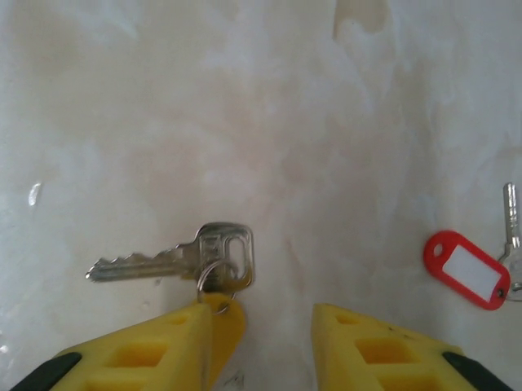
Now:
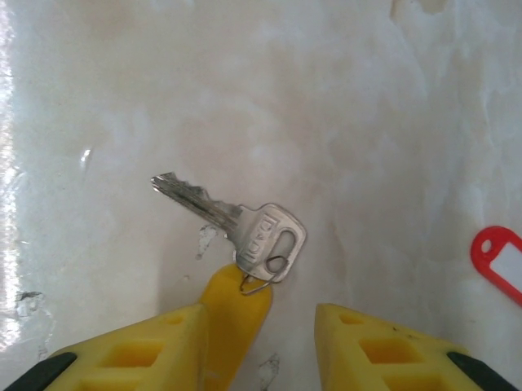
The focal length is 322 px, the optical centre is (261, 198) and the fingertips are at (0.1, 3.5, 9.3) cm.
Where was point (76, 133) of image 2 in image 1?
[24, 171]
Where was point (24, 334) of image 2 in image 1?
out of view
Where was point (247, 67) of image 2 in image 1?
[195, 94]
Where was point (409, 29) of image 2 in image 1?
[351, 49]
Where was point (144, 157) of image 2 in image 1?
[96, 189]
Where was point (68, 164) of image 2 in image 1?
[17, 201]
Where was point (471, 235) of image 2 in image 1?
[423, 241]
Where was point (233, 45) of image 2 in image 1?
[180, 73]
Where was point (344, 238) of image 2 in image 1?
[301, 253]
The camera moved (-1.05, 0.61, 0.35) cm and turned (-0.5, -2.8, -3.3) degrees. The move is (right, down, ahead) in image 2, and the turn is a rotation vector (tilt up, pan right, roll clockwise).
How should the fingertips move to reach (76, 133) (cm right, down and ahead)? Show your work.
Same point in image 1: (24, 171)
Lens distortion: small
Corrected for the turn = (24, 171) rotated by (0.5, 2.8, 3.3) degrees = (49, 156)
Parallax in x = 49 - 76 = -27 px
Pixels from centre = 49 - 261 = -212 px
Depth = (focal length * move right - pixels from centre * move ahead) / parallax = (322 * (-1.05) - (-212) * 0.35) / (-27) = (-338.1 - (-74.2)) / (-27) = -263.9 / (-27) = 9.8 cm
Right of the camera = (x - centre x) * depth / focal length = (76 - 261) * 9.8 / 322 = -5.6 cm
Down from the camera = (y - centre y) * depth / focal length = (133 - 198) * 9.8 / 322 = -2.0 cm
Offset = (right, down, depth) - fingertips = (-5.6, -2.0, 9.8) - (0.1, 3.5, 9.3) = (-5.7, -5.5, 0.5) cm
Between the fingers? no
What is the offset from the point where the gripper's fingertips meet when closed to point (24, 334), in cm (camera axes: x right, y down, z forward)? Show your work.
Same point in image 1: out of view, so can't triangulate
Depth: about 9.3 cm
Right of the camera = (x - centre x) * depth / focal length = (24 - 261) * 9.3 / 322 = -6.8 cm
Down from the camera = (y - centre y) * depth / focal length = (334 - 198) * 9.3 / 322 = 3.9 cm
Offset = (right, down, depth) - fingertips = (-6.8, 3.9, 9.3) - (0.1, 3.5, 9.3) = (-6.9, 0.4, 0.0) cm
Between the fingers? no
